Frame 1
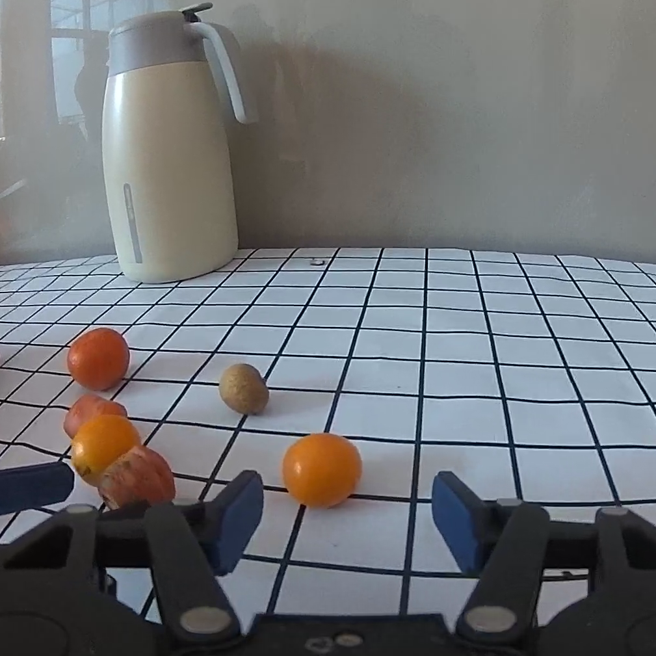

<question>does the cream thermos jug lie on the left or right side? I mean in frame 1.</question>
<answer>left</answer>
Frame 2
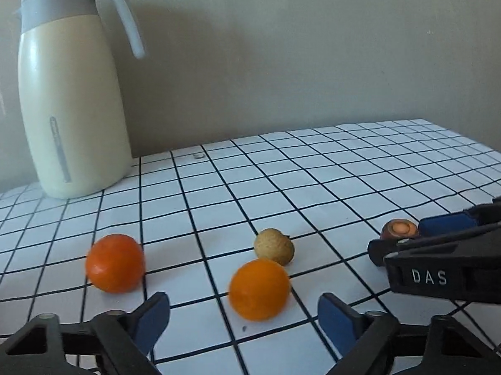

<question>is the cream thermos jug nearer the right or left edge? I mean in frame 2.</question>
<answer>left</answer>
